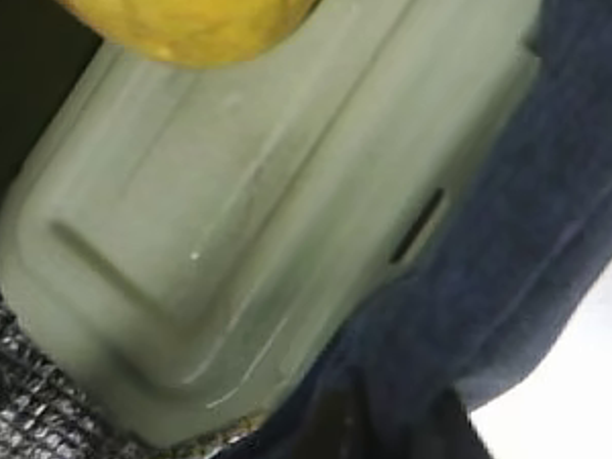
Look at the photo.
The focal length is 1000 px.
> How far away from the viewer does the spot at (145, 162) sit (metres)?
0.207 metres
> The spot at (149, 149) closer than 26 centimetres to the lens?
Yes
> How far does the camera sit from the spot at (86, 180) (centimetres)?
21.1 centimetres
